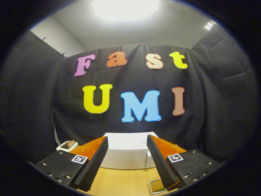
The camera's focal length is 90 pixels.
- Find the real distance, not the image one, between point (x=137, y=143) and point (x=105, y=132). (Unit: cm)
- 38.5 centimeters
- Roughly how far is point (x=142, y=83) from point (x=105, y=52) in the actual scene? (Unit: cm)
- 64.6 centimeters
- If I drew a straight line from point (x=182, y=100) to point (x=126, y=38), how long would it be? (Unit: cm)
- 207.7 centimeters
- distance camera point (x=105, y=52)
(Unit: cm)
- 92.1 centimeters
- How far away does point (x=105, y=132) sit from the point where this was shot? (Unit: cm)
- 73.8 centimeters
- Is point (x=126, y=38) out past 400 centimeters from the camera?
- No
